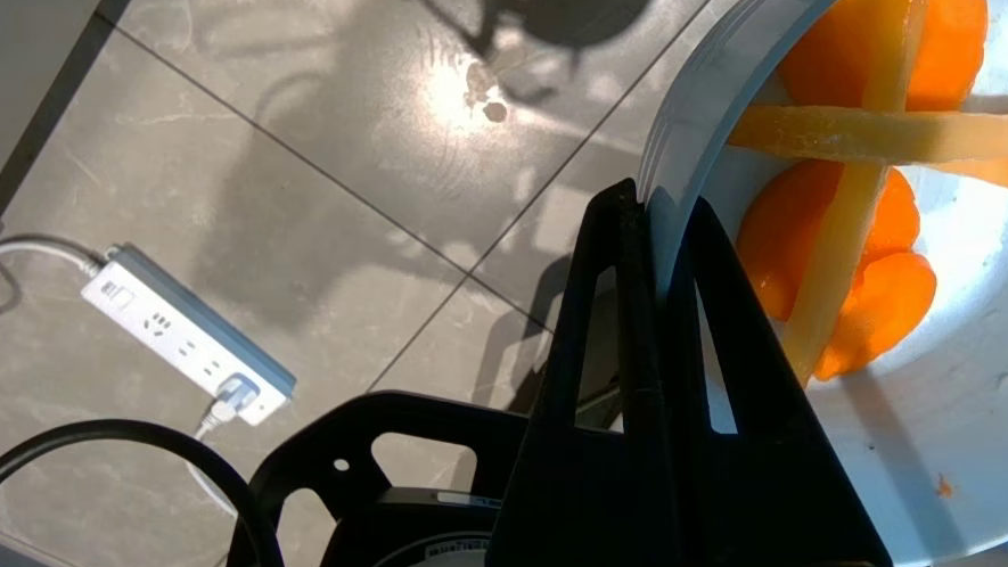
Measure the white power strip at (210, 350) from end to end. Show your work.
Real span ≈ 20.6 cm
Opposite edges: (103, 268), (280, 405)
Span in pixels = √((280 - 103)² + (405 - 268)²) = 224 px
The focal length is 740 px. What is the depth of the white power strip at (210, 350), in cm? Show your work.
Distance from the camera = focal length × real span / span in pixels = 740 × 20.6 / 224 = 68.1 cm
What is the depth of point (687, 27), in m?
0.64
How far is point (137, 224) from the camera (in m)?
0.68
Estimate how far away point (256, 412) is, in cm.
73.8
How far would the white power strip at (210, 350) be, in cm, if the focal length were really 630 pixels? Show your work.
Distance from the camera = focal length × real span / span in pixels = 630 × 20.6 / 224 = 57.9 cm
